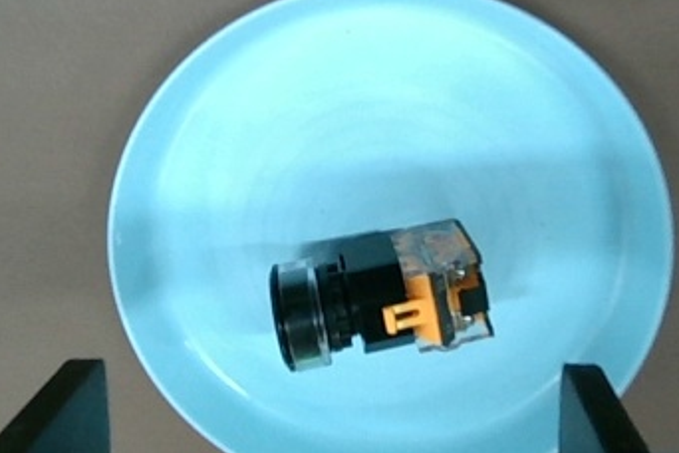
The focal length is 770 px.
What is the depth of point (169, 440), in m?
0.296
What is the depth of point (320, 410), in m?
0.284
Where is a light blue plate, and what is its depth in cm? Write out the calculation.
Pixel: (382, 104)
Edge pixels: (193, 424), (582, 54)
Size in the image = sqrt((582 - 193)^2 + (424 - 54)^2) = 537 px
True size: about 18.4 cm
Distance from the camera = focal length * true size / size in the image = 770 * 18.4 / 537 = 26.4 cm
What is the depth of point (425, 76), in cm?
25.0
